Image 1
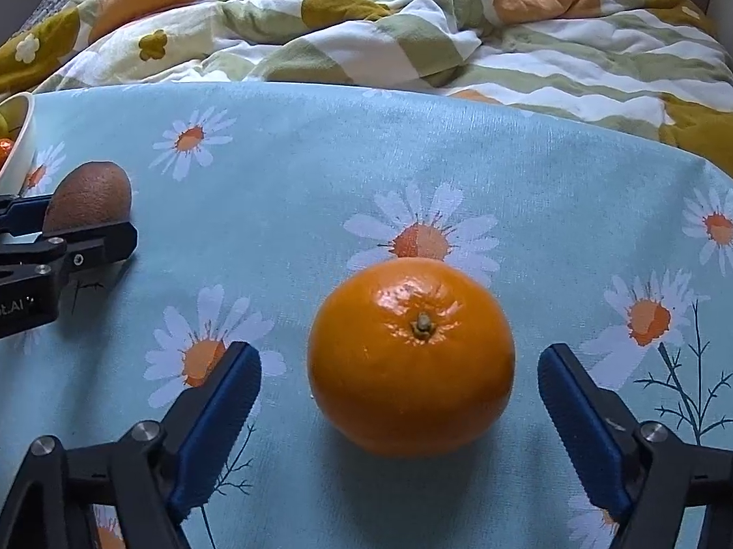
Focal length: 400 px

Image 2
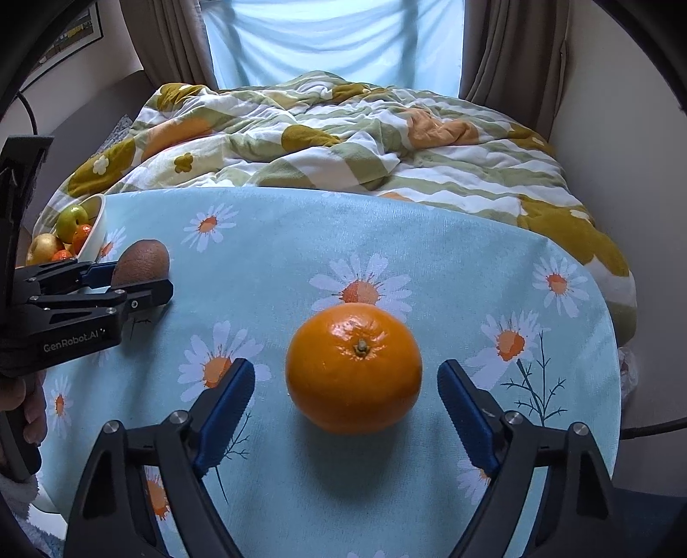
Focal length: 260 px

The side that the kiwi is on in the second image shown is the left.
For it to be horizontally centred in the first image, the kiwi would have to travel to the right.
